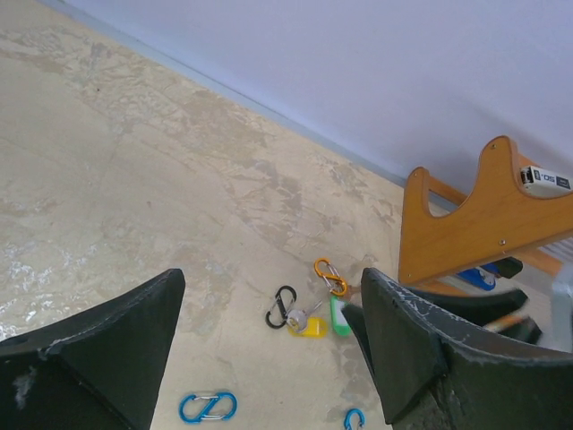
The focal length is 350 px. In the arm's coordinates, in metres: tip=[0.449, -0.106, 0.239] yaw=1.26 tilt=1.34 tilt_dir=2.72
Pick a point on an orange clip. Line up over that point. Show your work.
Orange clip: pixel (338, 290)
Going straight down, the gripper lands at: (183, 344)
Offset right in the image: about 0.172 m
Offset up in the image: about 0.069 m
Image right, in the arm's axes = (cos(yaw), sin(yaw)) = (cos(1.26), sin(1.26)) = (0.306, 0.952)
Image up, in the arm's axes = (-sin(yaw), cos(yaw)) = (-0.952, 0.306)
Move = offset right * image right + offset up * image up = 0.172 * (0.306, 0.952) + 0.069 * (-0.952, 0.306) = (-0.013, 0.185) m
Goal = tip + move = (0.449, -0.106) + (-0.013, 0.185) = (0.436, 0.079) m
Length of the move = sqrt((-0.013)^2 + 0.185^2) = 0.185 m
Lined up already (within 0.02 m)? 0.185 >= 0.02, so no
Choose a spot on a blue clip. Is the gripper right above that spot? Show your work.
Blue clip: pixel (213, 399)
Going straight down, the gripper lands at: (183, 344)
Offset right in the image: about 0.033 m
Offset up in the image: about -0.046 m
Image right, in the arm's axes = (cos(yaw), sin(yaw)) = (cos(1.26), sin(1.26)) = (0.306, 0.952)
Image up, in the arm's axes = (-sin(yaw), cos(yaw)) = (-0.952, 0.306)
Move = offset right * image right + offset up * image up = 0.033 * (0.306, 0.952) + (-0.046) * (-0.952, 0.306) = (0.054, 0.017) m
Goal = tip + move = (0.449, -0.106) + (0.054, 0.017) = (0.503, -0.089) m
Length of the move = sqrt(0.054^2 + 0.017^2) = 0.057 m
Lined up (within 0.02 m)? 0.057 >= 0.02, so no
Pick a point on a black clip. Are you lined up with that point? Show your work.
Black clip: pixel (279, 304)
Going straight down, the gripper lands at: (183, 344)
Offset right in the image: about 0.095 m
Offset up in the image: about 0.046 m
Image right, in the arm's axes = (cos(yaw), sin(yaw)) = (cos(1.26), sin(1.26)) = (0.306, 0.952)
Image up, in the arm's axes = (-sin(yaw), cos(yaw)) = (-0.952, 0.306)
Move = offset right * image right + offset up * image up = 0.095 * (0.306, 0.952) + 0.046 * (-0.952, 0.306) = (-0.015, 0.105) m
Goal = tip + move = (0.449, -0.106) + (-0.015, 0.105) = (0.434, -0.001) m
Length of the move = sqrt((-0.015)^2 + 0.105^2) = 0.106 m
Lined up (within 0.02 m)? 0.106 >= 0.02, so no
